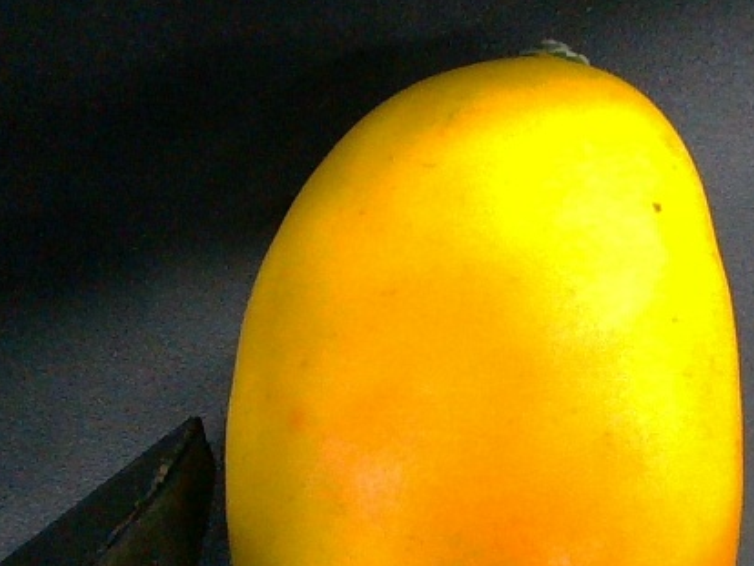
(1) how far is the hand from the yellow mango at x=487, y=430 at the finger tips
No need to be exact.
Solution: Around 3 cm
